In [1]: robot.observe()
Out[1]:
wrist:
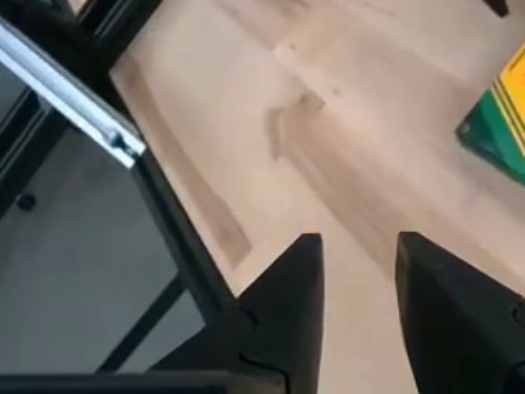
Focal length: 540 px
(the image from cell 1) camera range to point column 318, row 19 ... 290 millimeters
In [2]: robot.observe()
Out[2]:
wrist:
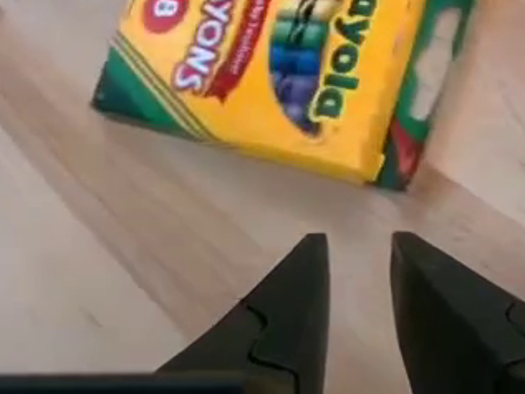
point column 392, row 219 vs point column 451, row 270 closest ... point column 451, row 270
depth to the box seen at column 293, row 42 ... 145 millimeters
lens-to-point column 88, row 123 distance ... 193 millimeters
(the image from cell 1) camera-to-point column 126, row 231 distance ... 1854 millimeters
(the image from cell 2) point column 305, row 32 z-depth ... 144 millimeters
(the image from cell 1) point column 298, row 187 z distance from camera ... 258 millimeters
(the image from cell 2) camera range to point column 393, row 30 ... 131 millimeters
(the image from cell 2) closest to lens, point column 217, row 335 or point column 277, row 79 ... point column 217, row 335
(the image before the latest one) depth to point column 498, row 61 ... 207 millimeters
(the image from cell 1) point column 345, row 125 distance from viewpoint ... 252 millimeters
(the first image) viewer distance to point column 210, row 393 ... 37 millimeters
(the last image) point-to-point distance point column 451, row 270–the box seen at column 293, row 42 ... 82 millimeters
